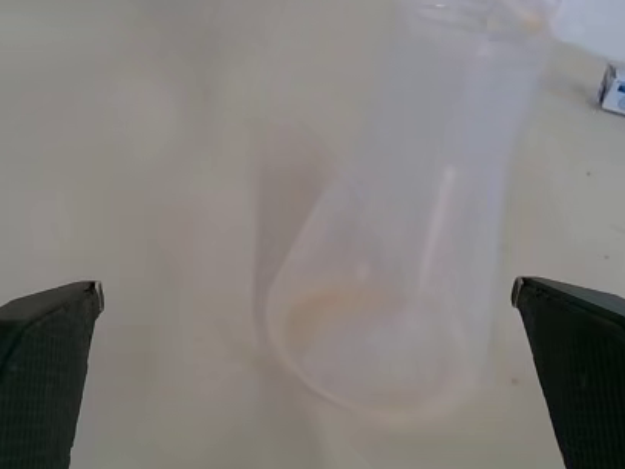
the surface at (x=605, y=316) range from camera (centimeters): 7.9
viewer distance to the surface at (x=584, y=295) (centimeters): 8.9
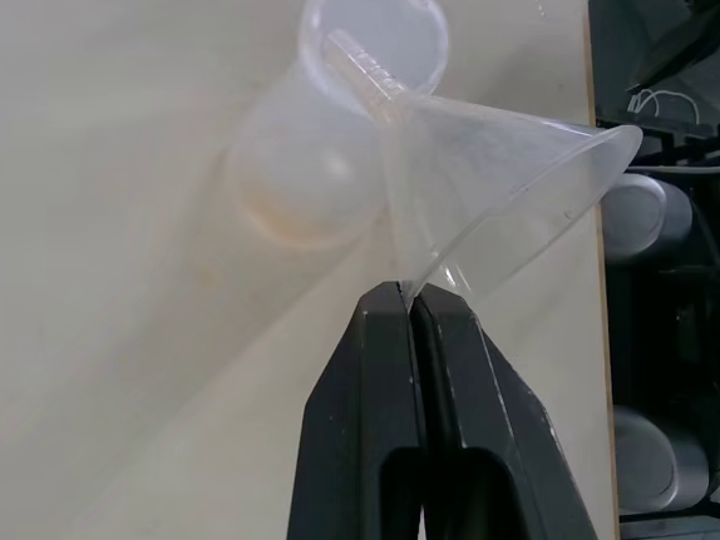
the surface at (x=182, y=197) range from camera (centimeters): 25.3
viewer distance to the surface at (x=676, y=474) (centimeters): 45.4
